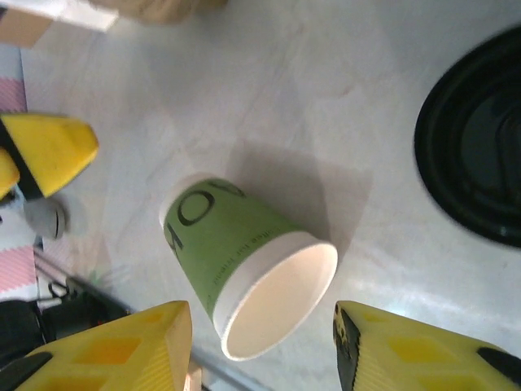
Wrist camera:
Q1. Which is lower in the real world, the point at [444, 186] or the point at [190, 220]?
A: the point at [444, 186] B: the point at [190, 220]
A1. A

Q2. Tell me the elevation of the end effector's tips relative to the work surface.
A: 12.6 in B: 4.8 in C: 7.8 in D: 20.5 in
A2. B

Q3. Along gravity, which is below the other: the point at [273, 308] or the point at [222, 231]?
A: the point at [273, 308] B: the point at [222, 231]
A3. A

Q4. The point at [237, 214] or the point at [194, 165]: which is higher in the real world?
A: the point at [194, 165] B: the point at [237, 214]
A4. B

